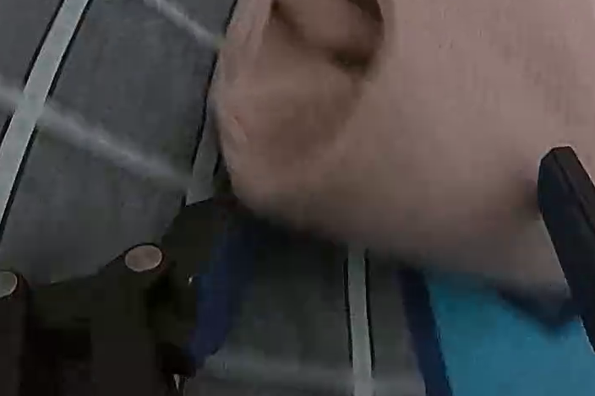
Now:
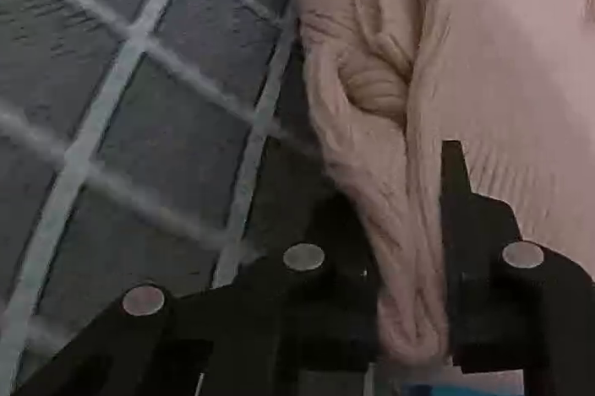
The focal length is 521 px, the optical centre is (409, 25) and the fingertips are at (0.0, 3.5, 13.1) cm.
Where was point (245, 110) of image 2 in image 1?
[213, 35]
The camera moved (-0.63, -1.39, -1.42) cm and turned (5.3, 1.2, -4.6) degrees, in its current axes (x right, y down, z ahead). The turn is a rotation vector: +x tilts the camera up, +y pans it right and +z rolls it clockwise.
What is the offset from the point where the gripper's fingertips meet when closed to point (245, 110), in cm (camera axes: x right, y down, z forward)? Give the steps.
Match in image 1: (213, 35)
Lens distortion: small
Corrected for the turn = (213, 35) rotated by (-5.3, -1.2, 4.6) degrees = (197, 67)
Shift in x = 197 - 245 = -48 px
Pixels from centre = 197 - 409 = -212 px
Depth = (focal length * move right - pixels from centre * move ahead) / shift = (521 * (-0.63) - (-212) * (-1.42)) / (-48) = (-328.23 - 301.04) / (-48) = -629.27 / (-48) = 13.1 cm
Right of the camera ~ -4.3 cm
Down from the camera ~ 2.2 cm
From the fingertips = (right, down, depth) - fingertips = (-4.3, 2.2, 13.1) - (0.0, 3.5, 13.1) = (-4.3, -1.3, 0.0) cm
If I closed now, would that point be between the fingertips? maybe
